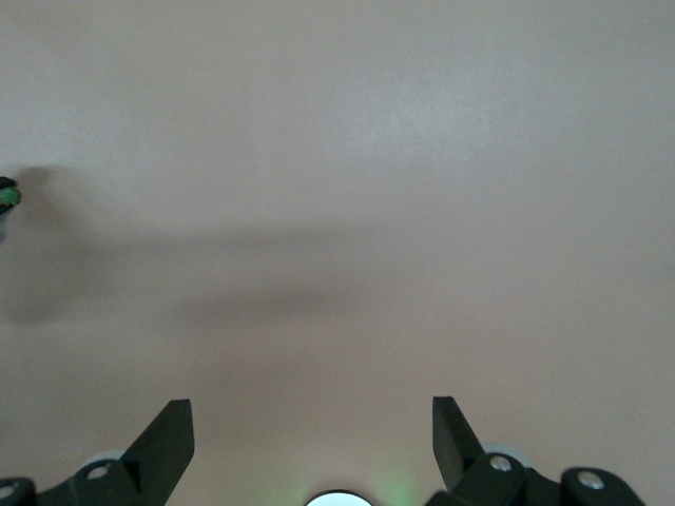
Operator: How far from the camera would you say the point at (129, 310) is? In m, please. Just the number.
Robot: 0.65
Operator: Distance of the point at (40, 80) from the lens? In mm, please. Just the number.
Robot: 583
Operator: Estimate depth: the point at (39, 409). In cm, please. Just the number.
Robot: 70
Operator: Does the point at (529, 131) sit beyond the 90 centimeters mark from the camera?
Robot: No
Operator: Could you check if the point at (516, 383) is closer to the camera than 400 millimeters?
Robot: No
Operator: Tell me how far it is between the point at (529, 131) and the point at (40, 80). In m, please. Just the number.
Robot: 0.70
